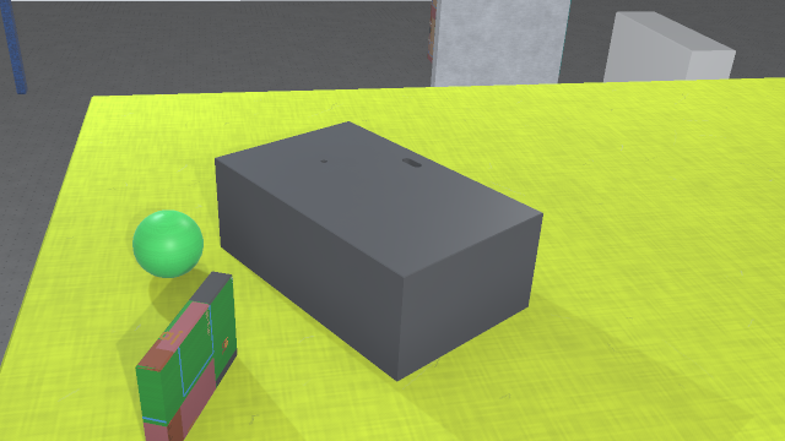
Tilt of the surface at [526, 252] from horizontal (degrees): 90
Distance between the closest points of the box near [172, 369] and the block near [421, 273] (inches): 2
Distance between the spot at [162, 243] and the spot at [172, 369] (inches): 5
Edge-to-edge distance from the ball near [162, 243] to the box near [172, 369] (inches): 3
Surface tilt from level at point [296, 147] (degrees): 0
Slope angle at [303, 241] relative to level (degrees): 90
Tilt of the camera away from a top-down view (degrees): 61
